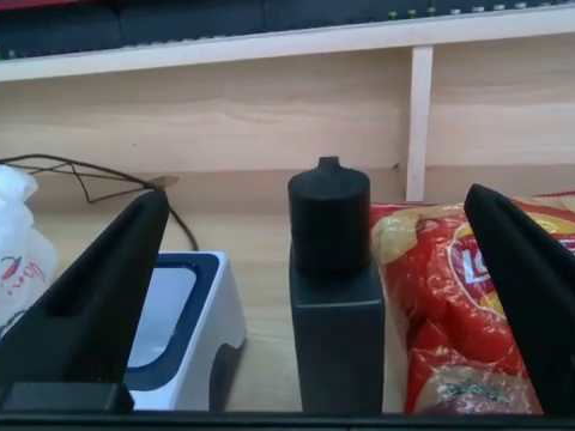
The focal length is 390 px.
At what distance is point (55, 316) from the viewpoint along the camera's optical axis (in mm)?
75

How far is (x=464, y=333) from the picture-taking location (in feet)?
0.577

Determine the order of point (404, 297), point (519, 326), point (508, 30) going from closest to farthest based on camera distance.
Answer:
point (519, 326)
point (404, 297)
point (508, 30)

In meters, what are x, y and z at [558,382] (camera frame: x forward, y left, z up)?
(0.080, -0.056, -0.034)

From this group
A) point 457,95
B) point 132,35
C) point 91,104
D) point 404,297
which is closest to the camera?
point 404,297

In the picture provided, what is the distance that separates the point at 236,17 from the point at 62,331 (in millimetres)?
1931

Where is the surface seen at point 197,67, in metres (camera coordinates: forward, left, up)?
(0.500, 0.116, 0.188)

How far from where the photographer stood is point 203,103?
526 mm

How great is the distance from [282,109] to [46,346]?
469 millimetres

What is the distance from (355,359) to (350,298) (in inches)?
1.01

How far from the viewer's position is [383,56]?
17.70 inches

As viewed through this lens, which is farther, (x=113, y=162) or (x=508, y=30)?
(x=113, y=162)

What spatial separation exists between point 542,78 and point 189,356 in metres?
0.458

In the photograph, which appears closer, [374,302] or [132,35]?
[374,302]

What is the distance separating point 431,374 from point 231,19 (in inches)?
74.23

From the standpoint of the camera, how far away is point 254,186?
1.661ft

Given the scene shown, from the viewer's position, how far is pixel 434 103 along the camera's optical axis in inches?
18.29

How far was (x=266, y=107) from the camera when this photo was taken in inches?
20.11

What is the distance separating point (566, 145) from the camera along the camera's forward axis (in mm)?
455

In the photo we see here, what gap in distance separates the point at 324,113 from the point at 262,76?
89 millimetres

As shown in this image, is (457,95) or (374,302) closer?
(374,302)

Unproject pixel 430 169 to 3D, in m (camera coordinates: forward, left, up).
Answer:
(0.495, -0.180, 0.058)

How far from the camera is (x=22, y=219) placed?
297 millimetres
